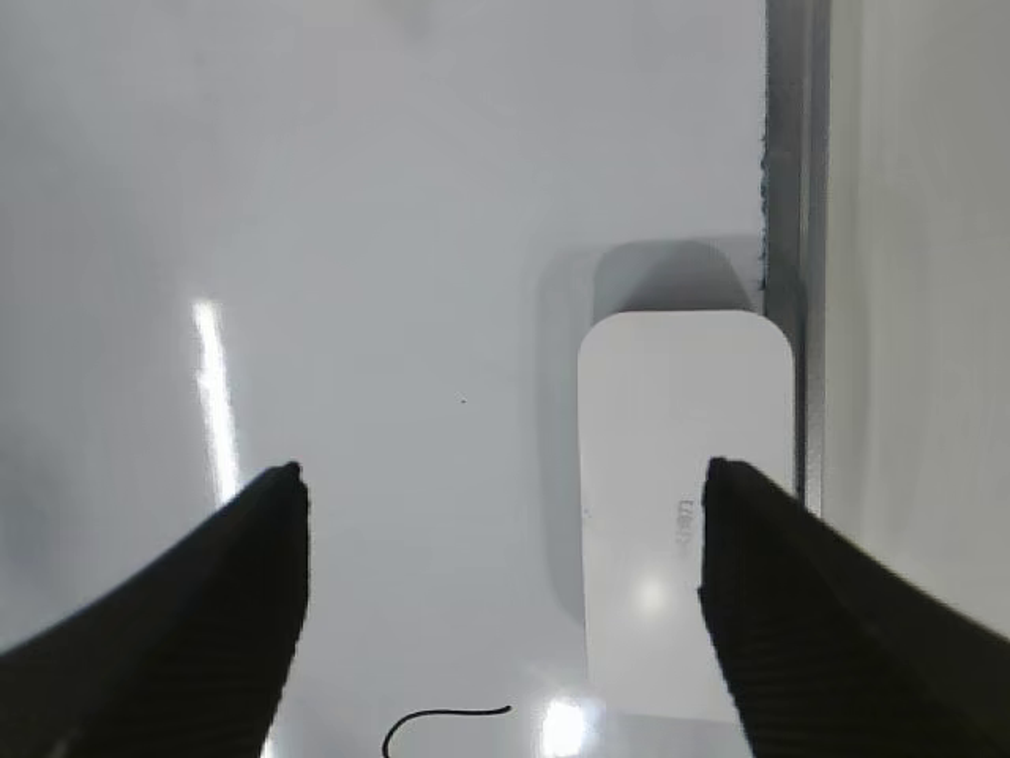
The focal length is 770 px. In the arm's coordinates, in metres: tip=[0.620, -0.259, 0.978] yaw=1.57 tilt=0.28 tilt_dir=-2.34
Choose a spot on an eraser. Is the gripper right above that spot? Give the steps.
Eraser: at (682, 506)
Spot straight below the gripper: (580, 329)
Error right in the image ~ 0.035 m
Error up in the image ~ -0.049 m
Image right, in the arm's axes = (cos(yaw), sin(yaw)) = (cos(1.57), sin(1.57)) = (0.001, 1.000)
Image up, in the arm's axes = (-sin(yaw), cos(yaw)) = (-1.000, 0.001)
Move = error right * image right + error up * image up = 0.035 * (0.001, 1.000) + (-0.049) * (-1.000, 0.001) = (0.049, 0.035) m
New position = tip + move = (0.620, -0.259) + (0.049, 0.035) = (0.669, -0.224) m
Length of the move = sqrt(0.049**2 + 0.035**2) = 0.060 m
Lined up (within 0.02 m)? 0.060 >= 0.02, so no
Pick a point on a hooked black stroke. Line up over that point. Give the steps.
Hooked black stroke: at (445, 712)
Spot straight below the gripper: (580, 329)
Error right in the image ~ -0.048 m
Error up in the image ~ -0.152 m
Image right, in the arm's axes = (cos(yaw), sin(yaw)) = (cos(1.57), sin(1.57)) = (0.001, 1.000)
Image up, in the arm's axes = (-sin(yaw), cos(yaw)) = (-1.000, 0.001)
Move = error right * image right + error up * image up = -0.048 * (0.001, 1.000) + (-0.152) * (-1.000, 0.001) = (0.152, -0.048) m
New position = tip + move = (0.620, -0.259) + (0.152, -0.048) = (0.772, -0.307) m
Length of the move = sqrt(0.152**2 + (-0.048)**2) = 0.159 m
Lined up before moving (within 0.02 m)? 0.159 >= 0.02, so no
